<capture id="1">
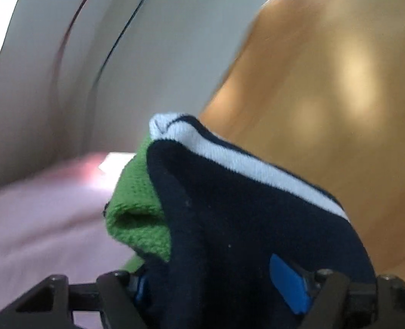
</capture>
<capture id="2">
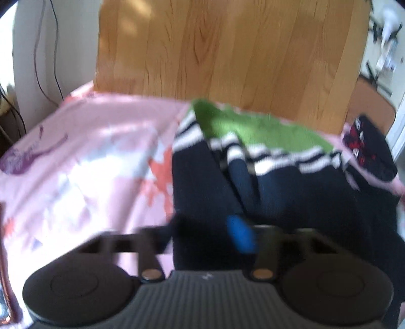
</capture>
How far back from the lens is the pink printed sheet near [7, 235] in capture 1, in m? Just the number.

0.180

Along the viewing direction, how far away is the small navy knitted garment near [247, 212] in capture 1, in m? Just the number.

0.129

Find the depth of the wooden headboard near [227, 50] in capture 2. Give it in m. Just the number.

0.410

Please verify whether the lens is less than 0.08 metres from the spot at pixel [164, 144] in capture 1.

No.

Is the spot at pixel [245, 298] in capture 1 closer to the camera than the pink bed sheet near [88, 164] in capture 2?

Yes.

